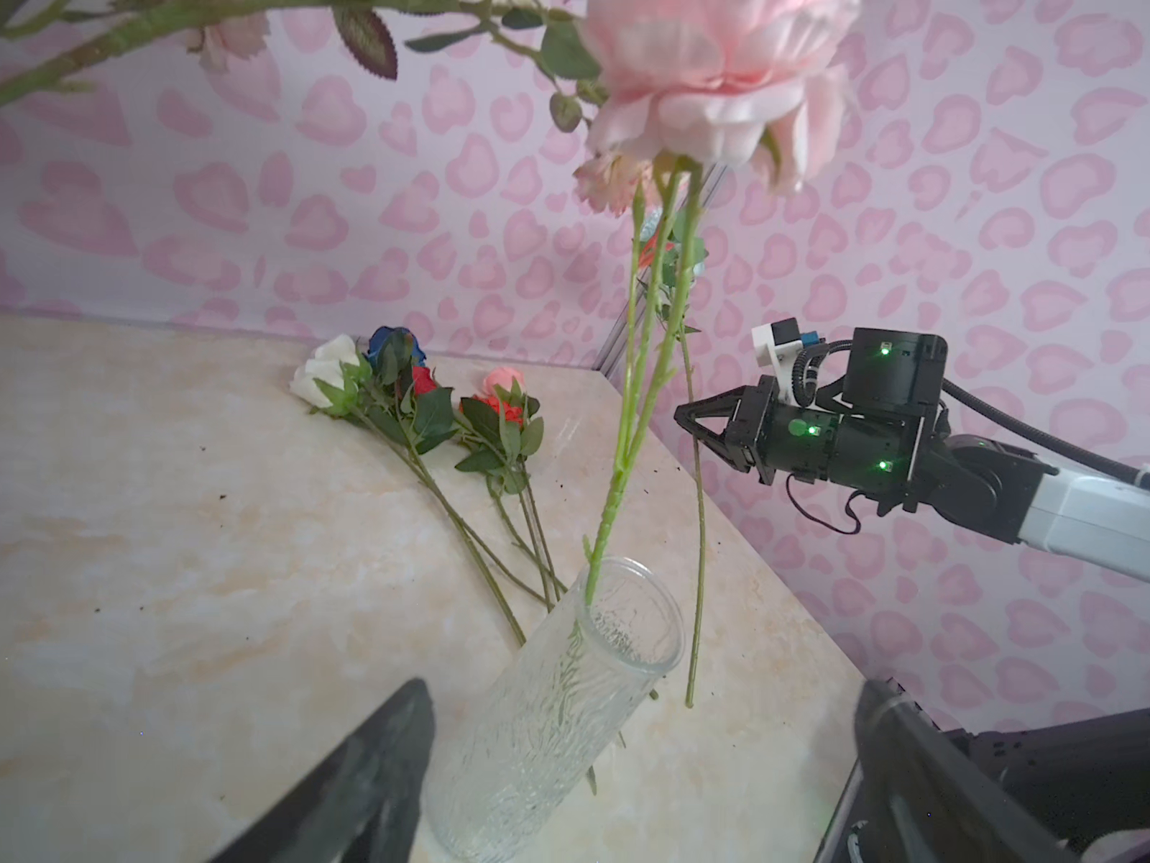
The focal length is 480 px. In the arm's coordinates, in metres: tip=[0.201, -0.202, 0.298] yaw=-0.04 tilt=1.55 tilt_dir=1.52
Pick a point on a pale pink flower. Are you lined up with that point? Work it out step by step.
Pale pink flower: at (233, 37)
Where the gripper would land if lowered vertically: below the image
Gap right in the image ≈ -0.226 m
Gap up in the image ≈ 0.215 m
Image right, in the arm's axes = (cos(yaw), sin(yaw)) = (cos(-0.04), sin(-0.04)) = (0.999, -0.040)
Image up, in the arm's axes = (-sin(yaw), cos(yaw)) = (0.040, 0.999)
Move = gap right × image right + gap up × image up = -0.226 × (0.999, -0.040) + 0.215 × (0.040, 0.999) = (-0.217, 0.224) m
Goal = tip + move = (0.201, -0.202) + (-0.217, 0.224) = (-0.016, 0.022) m
Distance to move = √((-0.217)² + 0.224²) = 0.312 m
Lined up (within 0.02 m)? 0.312 ≥ 0.02, so no
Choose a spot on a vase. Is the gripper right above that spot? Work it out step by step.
Vase: at (540, 726)
Where the gripper would land if lowered vertically: below the image
Gap right in the image ≈ 0.039 m
Gap up in the image ≈ 0.100 m
Image right, in the arm's axes = (cos(yaw), sin(yaw)) = (cos(-0.04), sin(-0.04)) = (0.999, -0.040)
Image up, in the arm's axes = (-sin(yaw), cos(yaw)) = (0.040, 0.999)
Move = gap right × image right + gap up × image up = 0.039 × (0.999, -0.040) + 0.100 × (0.040, 0.999) = (0.043, 0.098) m
Goal = tip + move = (0.201, -0.202) + (0.043, 0.098) = (0.244, -0.104) m
Distance to move = √(0.043² + 0.098²) = 0.107 m
Lined up (within 0.02 m)? 0.107 ≥ 0.02, so no
